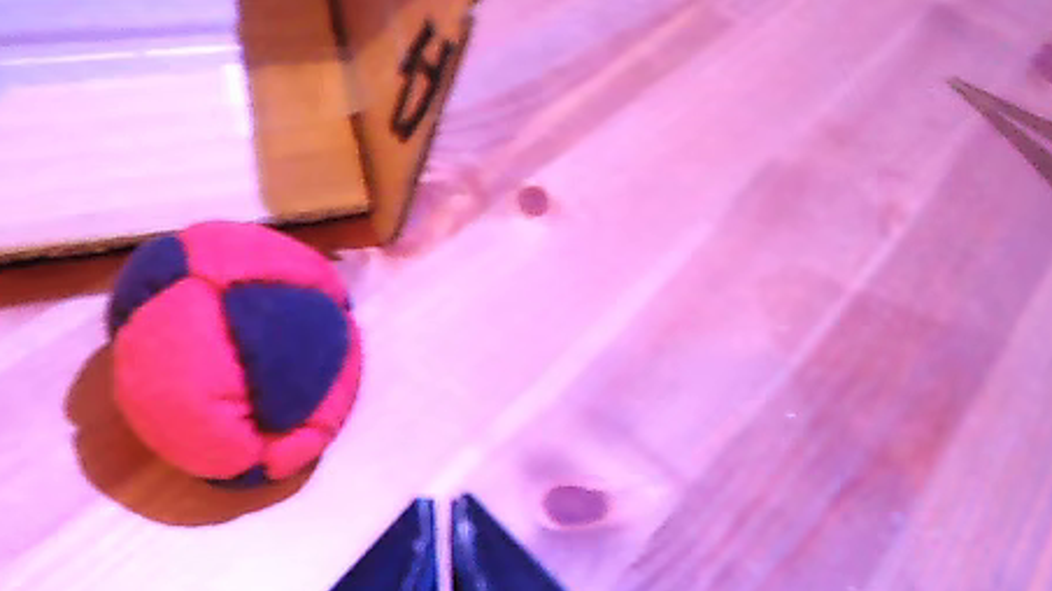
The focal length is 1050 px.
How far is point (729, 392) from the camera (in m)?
0.288
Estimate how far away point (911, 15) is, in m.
0.446
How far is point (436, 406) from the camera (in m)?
0.261
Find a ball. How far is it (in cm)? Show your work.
Pixel: (231, 317)
Endpoints: (233, 224), (233, 485)
Span in pixels = 485 - 224 = 261 px
Real span ~ 5.4 cm
Distance from the camera = focal length * real span / span in pixels = 1050 * 5.4 / 261 = 21.7 cm
